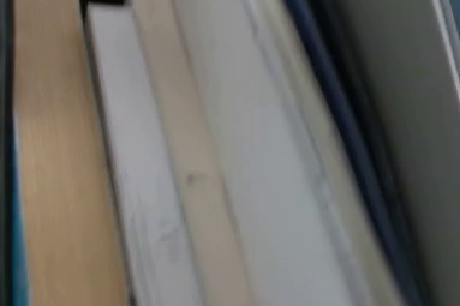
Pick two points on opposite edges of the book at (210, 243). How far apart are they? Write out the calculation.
Actual size ≈ 1.3 cm
Edges: (193, 249), (238, 236)
Size in the image = sqrt((238 - 193)^2 + (249 - 236)^2) = 47 px
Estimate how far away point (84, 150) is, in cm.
22.4
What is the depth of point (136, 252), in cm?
20.2
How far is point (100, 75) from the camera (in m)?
0.24
